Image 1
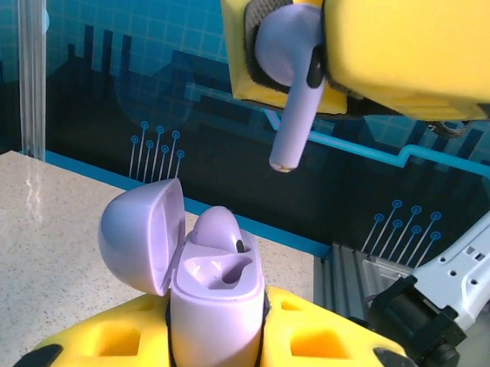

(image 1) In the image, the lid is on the left.
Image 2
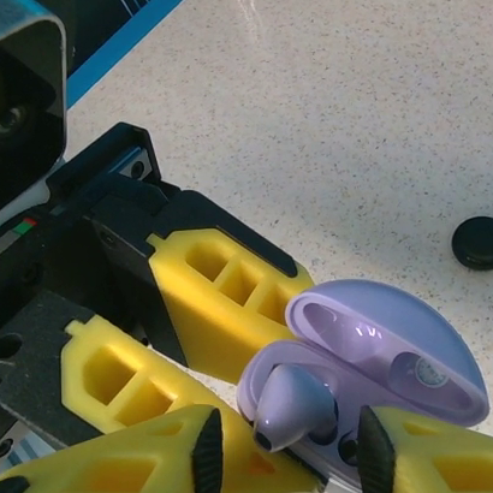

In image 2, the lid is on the right.
